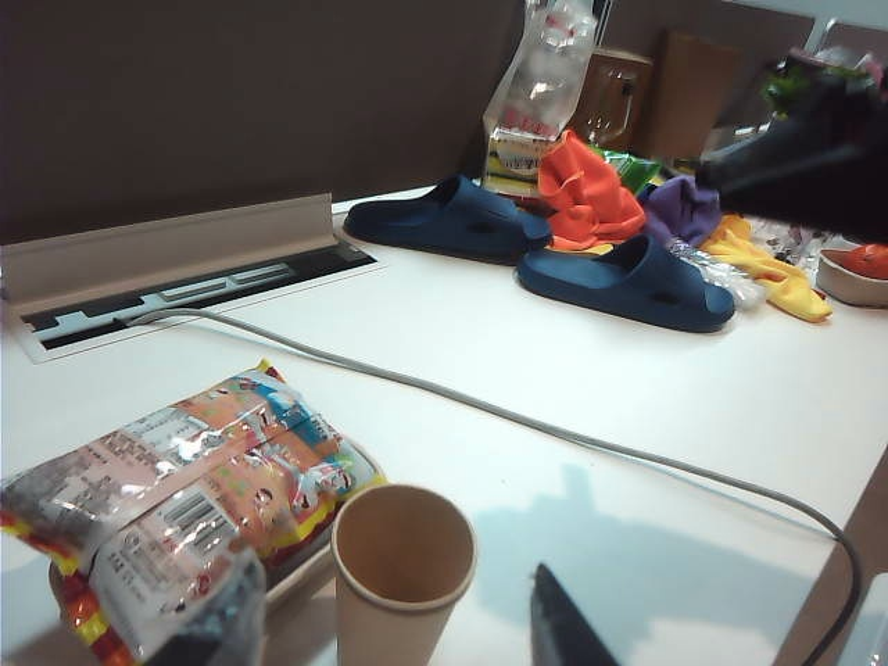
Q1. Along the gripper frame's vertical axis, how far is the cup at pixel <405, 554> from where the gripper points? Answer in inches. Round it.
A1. 8 in down.

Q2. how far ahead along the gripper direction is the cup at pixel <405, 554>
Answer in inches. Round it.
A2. Around 8 in.

